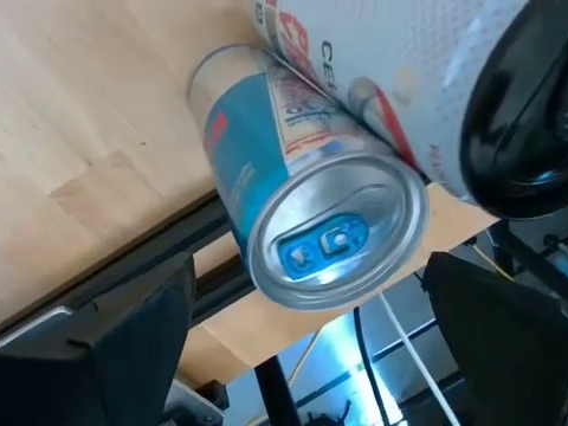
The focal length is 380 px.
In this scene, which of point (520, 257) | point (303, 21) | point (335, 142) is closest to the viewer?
point (335, 142)

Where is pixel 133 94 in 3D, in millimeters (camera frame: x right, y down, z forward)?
(-77, -61, 193)

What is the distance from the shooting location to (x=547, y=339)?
0.070 m

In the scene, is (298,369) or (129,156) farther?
(298,369)

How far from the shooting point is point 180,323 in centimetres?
9.4

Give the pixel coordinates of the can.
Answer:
[308,191]

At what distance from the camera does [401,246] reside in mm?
109

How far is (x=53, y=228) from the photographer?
0.217m

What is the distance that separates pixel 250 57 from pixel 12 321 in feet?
0.726

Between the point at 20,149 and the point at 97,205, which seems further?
the point at 97,205

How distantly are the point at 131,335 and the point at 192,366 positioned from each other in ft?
0.915

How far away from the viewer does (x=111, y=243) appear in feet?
0.766

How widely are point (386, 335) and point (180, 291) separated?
5.935 ft

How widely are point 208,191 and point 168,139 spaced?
41 millimetres

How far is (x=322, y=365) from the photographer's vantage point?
1754 millimetres

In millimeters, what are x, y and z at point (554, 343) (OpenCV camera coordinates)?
(48, 23, 68)

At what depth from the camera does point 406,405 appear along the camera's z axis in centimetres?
210.4

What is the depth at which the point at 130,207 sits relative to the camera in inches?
8.86
